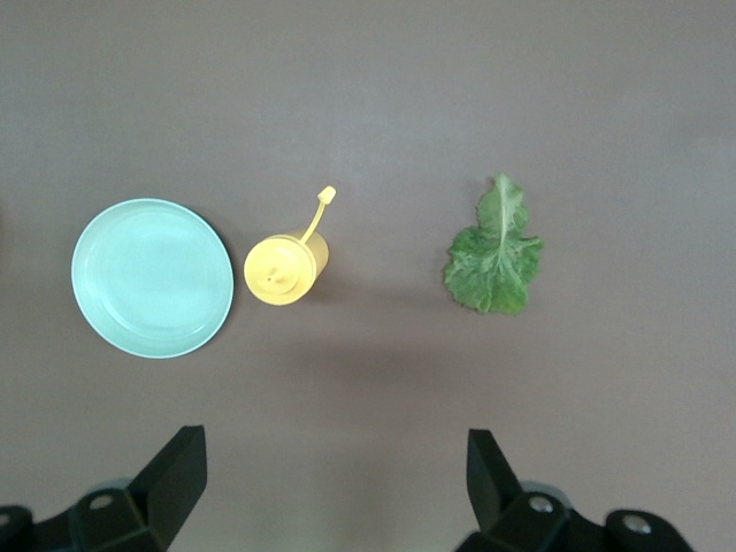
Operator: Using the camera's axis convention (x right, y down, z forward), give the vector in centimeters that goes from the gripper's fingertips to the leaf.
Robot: (16.0, -7.3, 38.6)
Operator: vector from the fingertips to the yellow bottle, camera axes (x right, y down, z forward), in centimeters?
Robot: (-6.7, -6.9, 22.7)
